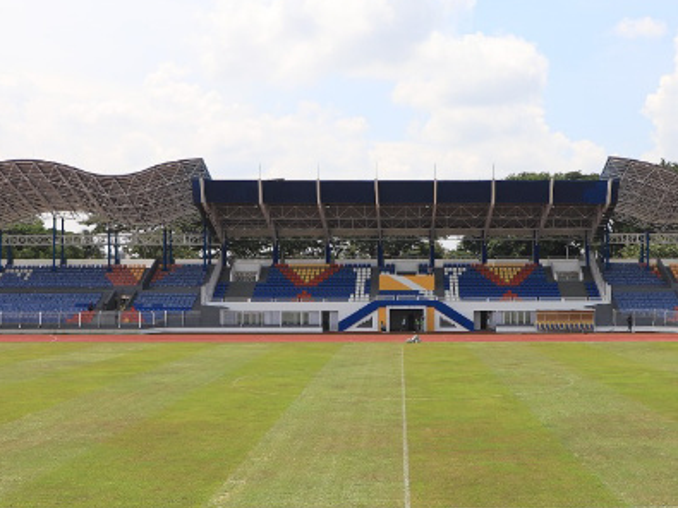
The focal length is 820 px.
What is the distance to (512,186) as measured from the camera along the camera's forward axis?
6216 cm

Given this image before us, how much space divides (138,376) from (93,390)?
13.4 ft

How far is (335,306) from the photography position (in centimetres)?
6350

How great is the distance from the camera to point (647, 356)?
131 ft

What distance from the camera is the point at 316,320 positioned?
62.8 meters

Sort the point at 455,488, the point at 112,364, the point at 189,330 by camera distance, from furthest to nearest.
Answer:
the point at 189,330
the point at 112,364
the point at 455,488

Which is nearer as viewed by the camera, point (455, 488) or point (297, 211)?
point (455, 488)

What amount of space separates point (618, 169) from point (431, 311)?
17910 mm

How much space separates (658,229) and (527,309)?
873 inches

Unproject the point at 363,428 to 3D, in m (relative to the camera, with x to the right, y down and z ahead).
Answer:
(0.68, 4.62, 21.85)

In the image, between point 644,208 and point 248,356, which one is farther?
point 644,208

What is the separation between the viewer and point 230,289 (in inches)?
2719

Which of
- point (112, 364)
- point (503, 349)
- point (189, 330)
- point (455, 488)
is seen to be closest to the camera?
point (455, 488)

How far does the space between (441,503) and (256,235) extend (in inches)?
2274

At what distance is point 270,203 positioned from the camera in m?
64.6

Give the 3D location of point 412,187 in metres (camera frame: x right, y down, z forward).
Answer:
(5.69, -5.02, 61.63)

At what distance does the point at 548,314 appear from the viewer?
6155 centimetres

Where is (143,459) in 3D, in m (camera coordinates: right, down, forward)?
(-4.25, 4.49, 18.43)

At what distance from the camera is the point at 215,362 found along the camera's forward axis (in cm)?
3900

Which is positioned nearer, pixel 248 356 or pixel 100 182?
pixel 248 356

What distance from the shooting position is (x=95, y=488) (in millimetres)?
16052

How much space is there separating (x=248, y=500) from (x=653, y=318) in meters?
50.2

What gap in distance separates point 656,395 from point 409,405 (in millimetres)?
8260
